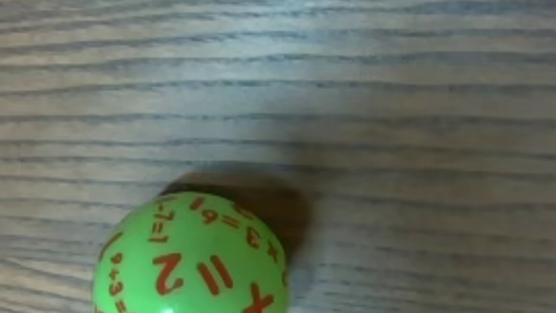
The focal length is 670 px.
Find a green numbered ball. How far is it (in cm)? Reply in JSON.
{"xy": [192, 256], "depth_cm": 19.8}
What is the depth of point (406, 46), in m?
0.220
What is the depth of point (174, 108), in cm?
24.4
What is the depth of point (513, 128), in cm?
22.0
